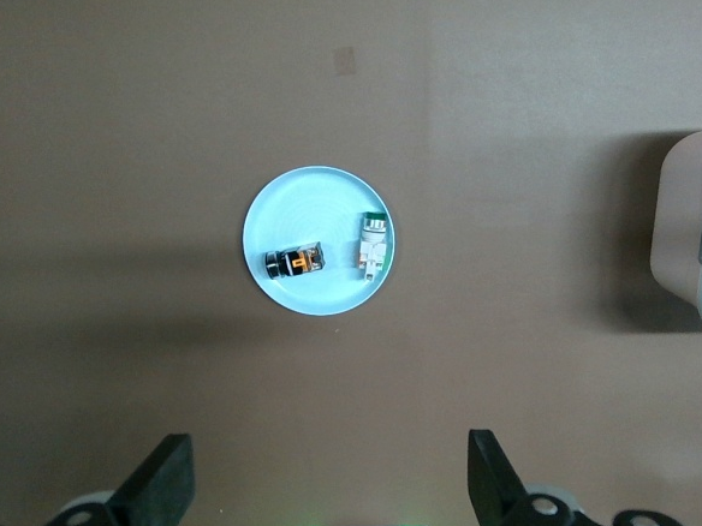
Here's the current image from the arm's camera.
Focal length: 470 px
Prompt: What's the depth to the light blue plate at <314, 205>? I need it in cm.
Response: around 57.7 cm

Prompt: Looking at this photo, what's the depth of the orange switch at <295, 263>? I need it in cm.
Response: around 56.5 cm

Prompt: What's the distance from my viewpoint to point <88, 484>? I need it in cm.
Response: around 67.5 cm

Prompt: How far is point <441, 369> from where the picture was taken? I need it in cm.
Response: around 62.2 cm

Prompt: How far does the camera sit from point <429, 525>? I need it in cm.
Response: around 67.7 cm

